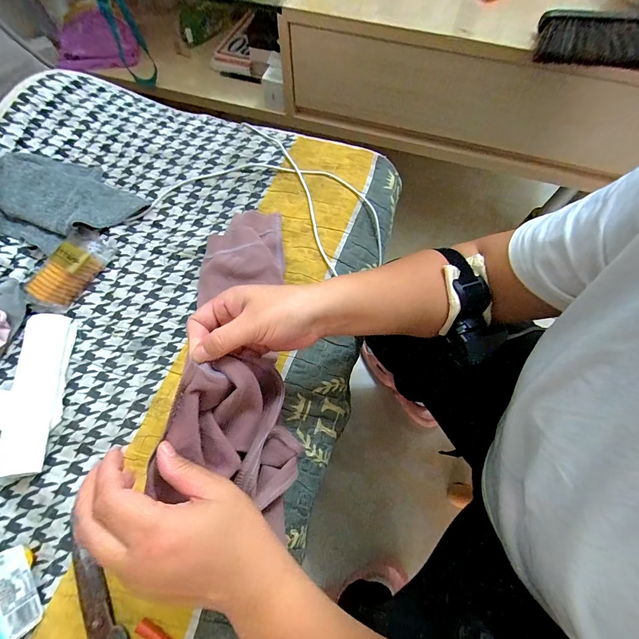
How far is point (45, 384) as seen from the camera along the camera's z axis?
1.325 feet

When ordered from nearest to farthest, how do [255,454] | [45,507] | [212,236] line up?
[255,454] < [45,507] < [212,236]

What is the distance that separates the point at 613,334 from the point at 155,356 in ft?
1.51

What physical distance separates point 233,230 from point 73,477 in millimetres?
353

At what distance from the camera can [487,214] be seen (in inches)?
43.31

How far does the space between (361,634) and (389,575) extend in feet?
1.63

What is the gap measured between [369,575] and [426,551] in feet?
0.41

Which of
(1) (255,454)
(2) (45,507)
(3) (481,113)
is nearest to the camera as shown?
(1) (255,454)

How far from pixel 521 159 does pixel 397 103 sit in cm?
28.4

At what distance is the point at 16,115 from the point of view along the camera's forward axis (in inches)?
20.18

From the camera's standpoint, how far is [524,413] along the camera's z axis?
0.885 feet

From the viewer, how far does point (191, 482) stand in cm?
21.8

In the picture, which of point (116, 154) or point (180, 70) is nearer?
point (116, 154)

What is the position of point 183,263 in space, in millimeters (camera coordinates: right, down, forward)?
(-197, -82, 459)

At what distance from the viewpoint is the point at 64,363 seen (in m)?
0.42

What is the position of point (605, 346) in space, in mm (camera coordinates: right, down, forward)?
(191, 18, 211)

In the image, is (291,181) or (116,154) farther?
(116,154)

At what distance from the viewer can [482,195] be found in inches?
39.92

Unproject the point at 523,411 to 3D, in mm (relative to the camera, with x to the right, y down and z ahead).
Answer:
(175, 79, 271)

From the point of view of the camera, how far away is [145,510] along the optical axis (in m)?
0.18

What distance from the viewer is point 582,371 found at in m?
0.23

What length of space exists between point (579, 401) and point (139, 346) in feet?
1.55

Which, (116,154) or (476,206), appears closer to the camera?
(116,154)
